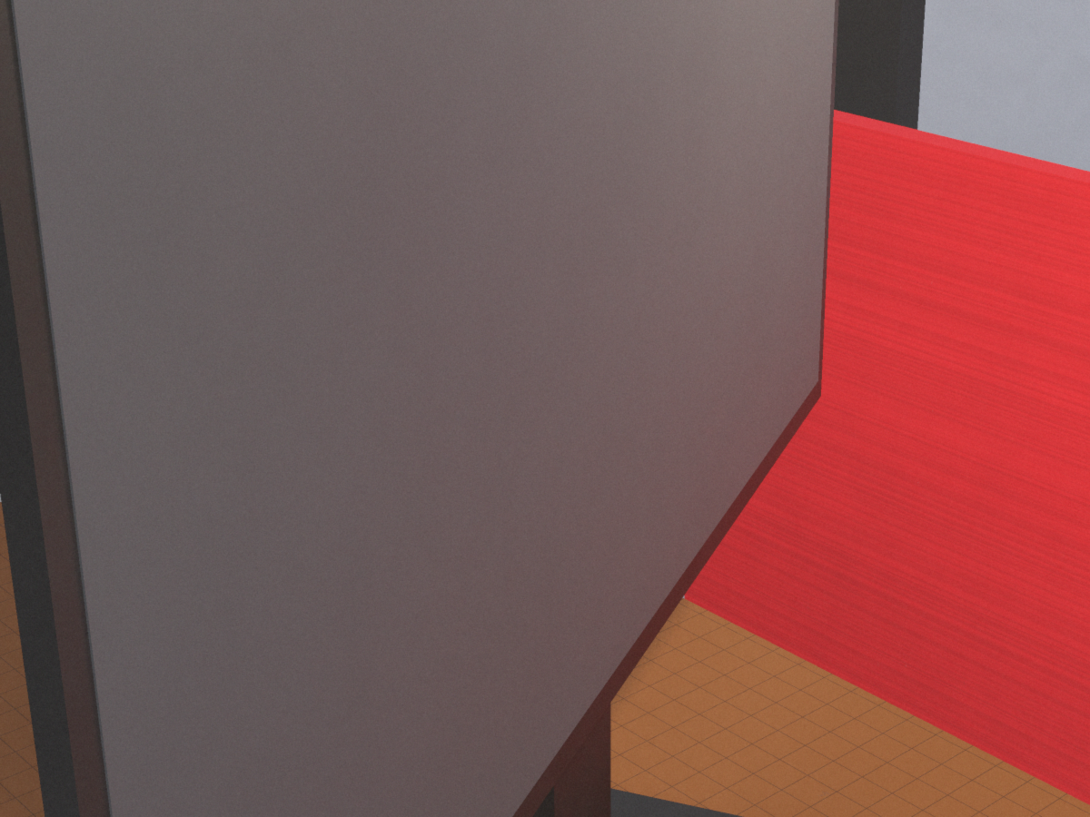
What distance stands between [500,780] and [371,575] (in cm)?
12.6

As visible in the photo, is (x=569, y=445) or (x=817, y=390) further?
(x=817, y=390)

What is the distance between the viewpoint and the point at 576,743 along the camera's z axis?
2.071 ft

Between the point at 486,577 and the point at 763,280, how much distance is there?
0.276 meters

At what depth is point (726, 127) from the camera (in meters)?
0.695

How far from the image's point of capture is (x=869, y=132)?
126.0 centimetres

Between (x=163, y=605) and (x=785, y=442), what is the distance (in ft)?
1.649

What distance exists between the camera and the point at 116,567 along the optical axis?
0.360 meters

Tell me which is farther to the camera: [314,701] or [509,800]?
[509,800]

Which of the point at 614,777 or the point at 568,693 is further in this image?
the point at 614,777

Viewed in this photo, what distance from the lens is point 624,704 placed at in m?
0.887

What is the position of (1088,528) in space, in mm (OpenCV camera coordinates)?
(337, 75, 1211)

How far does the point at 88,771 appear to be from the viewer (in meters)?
0.362

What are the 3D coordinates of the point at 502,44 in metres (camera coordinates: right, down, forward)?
(-0.011, -0.093, 0.496)

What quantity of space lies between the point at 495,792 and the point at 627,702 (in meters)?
0.328

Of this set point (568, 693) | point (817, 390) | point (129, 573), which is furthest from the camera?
point (817, 390)

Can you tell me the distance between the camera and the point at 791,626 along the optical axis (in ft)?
4.745

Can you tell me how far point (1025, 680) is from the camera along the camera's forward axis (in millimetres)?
1284

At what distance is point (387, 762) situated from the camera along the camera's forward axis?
1.605 feet

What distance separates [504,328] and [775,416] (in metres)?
0.318

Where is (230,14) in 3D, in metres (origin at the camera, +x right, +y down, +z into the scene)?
(-0.060, -0.075, 0.371)

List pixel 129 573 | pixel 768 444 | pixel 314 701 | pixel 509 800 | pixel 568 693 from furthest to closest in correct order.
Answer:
pixel 768 444 → pixel 568 693 → pixel 509 800 → pixel 314 701 → pixel 129 573

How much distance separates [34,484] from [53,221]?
4.5 cm
